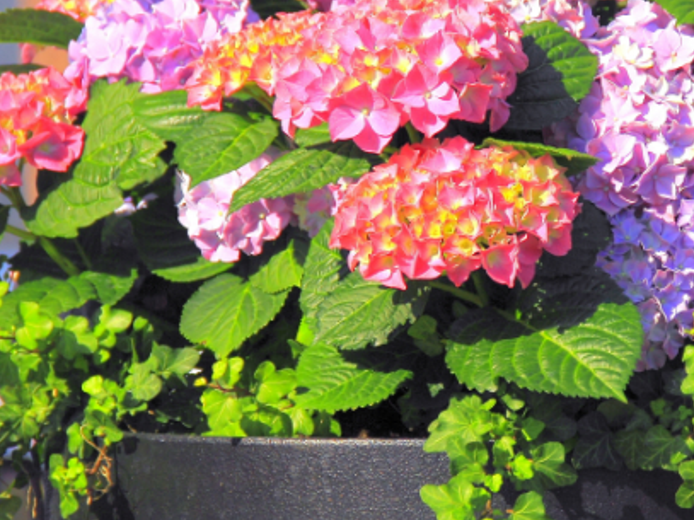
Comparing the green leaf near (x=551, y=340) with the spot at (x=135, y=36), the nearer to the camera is the green leaf near (x=551, y=340).
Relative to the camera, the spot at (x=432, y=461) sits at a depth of 44.1 in.
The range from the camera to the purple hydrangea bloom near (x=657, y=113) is 47.1 in.
